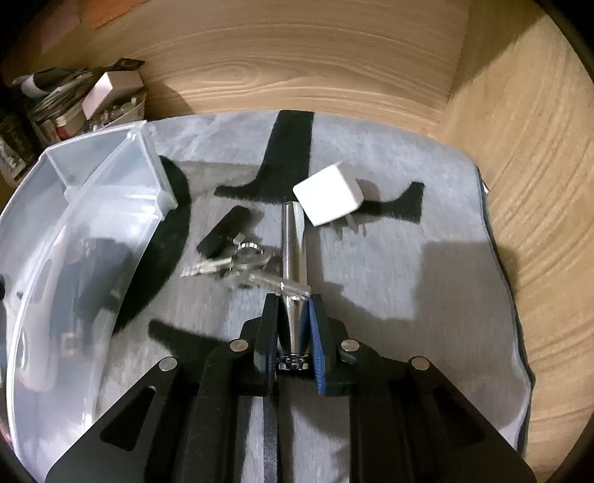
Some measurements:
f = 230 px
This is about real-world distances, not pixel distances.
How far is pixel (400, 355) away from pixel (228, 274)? about 11.3 centimetres
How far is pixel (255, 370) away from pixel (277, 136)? about 20.7 centimetres
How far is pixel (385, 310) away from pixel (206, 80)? about 33.4 centimetres
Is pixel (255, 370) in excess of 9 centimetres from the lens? no
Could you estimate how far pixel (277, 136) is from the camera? about 21.0 centimetres
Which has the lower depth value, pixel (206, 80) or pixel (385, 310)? pixel (385, 310)
